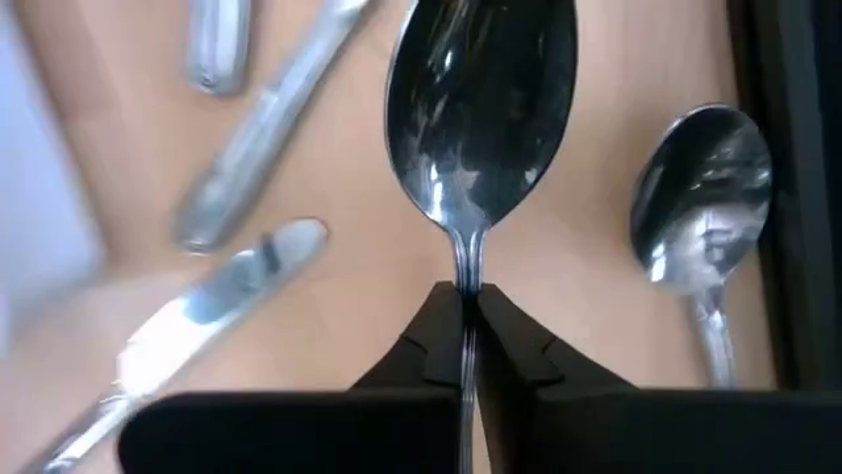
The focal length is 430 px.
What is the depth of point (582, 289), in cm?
14.6
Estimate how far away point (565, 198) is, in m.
0.14
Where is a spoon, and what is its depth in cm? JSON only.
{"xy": [700, 210], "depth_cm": 11.9}
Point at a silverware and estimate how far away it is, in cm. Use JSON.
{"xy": [200, 315], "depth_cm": 16.7}
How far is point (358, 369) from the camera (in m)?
0.17
